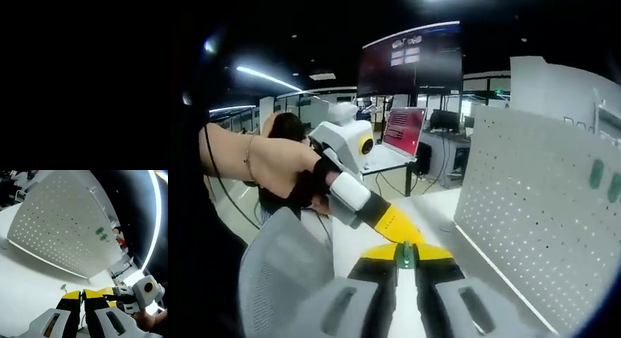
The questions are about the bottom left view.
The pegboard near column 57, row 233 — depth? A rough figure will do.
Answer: 11 in.
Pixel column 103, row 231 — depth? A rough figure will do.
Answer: 13 in.
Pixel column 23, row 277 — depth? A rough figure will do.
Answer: 8 in.
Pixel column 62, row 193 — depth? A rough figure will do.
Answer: 7 in.
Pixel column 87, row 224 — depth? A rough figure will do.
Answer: 11 in.
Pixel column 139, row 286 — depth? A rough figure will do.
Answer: 5 in.
